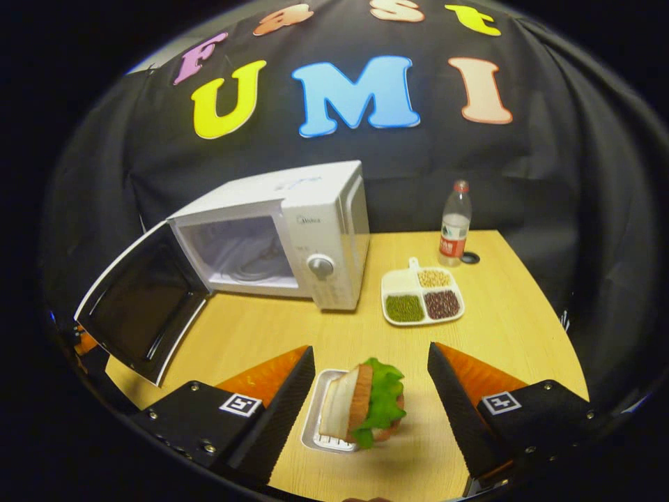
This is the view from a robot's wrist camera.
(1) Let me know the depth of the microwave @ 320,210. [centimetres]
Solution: About 29.3 centimetres.
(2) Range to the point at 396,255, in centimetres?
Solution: About 55.5 centimetres.
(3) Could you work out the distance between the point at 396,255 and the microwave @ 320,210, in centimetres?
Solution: About 32.5 centimetres.
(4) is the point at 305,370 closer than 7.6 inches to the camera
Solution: Yes.
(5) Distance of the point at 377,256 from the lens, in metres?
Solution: About 0.567 metres.
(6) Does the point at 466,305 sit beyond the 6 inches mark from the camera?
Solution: Yes.
